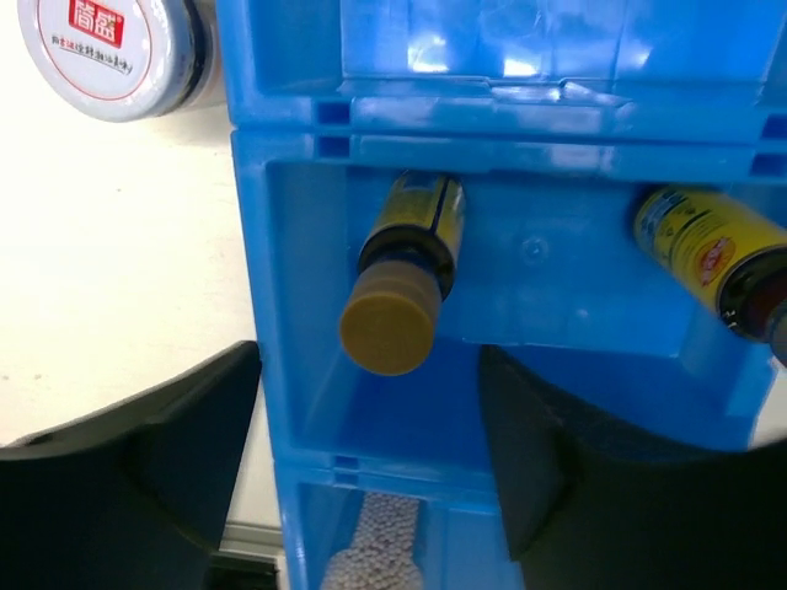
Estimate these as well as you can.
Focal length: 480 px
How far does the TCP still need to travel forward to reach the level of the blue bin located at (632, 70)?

0.150m.

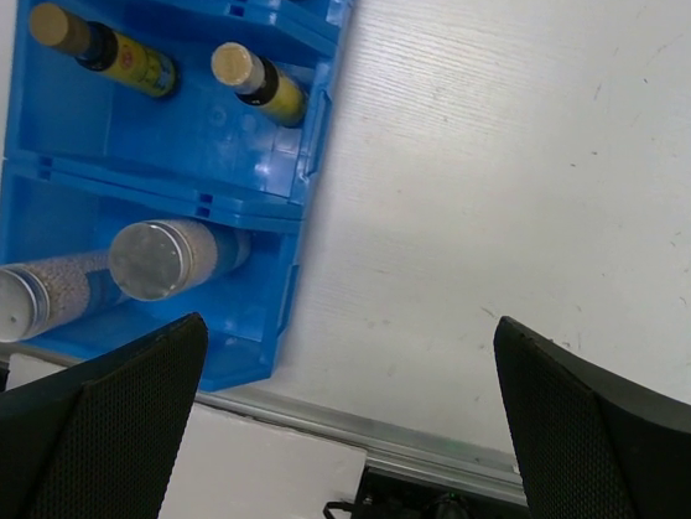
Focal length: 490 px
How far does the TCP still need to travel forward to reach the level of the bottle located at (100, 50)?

0.271m.

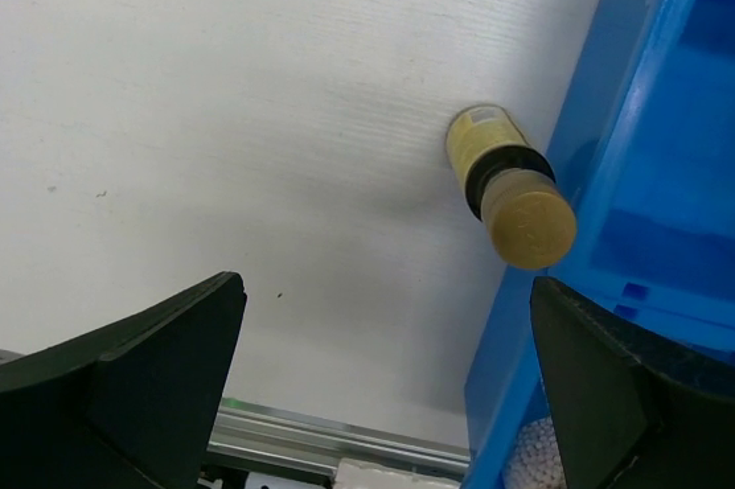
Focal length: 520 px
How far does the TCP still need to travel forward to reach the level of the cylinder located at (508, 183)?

0.042m.

